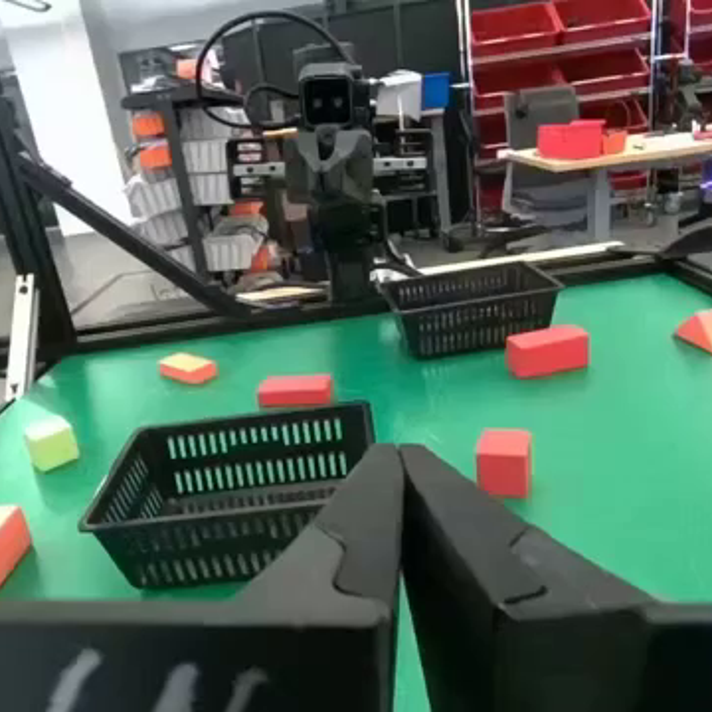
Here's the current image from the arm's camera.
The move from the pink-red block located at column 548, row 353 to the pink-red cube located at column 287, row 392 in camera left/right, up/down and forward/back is 21 cm left, 3 cm down and 2 cm forward.
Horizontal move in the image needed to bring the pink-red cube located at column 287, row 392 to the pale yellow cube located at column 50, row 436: left.
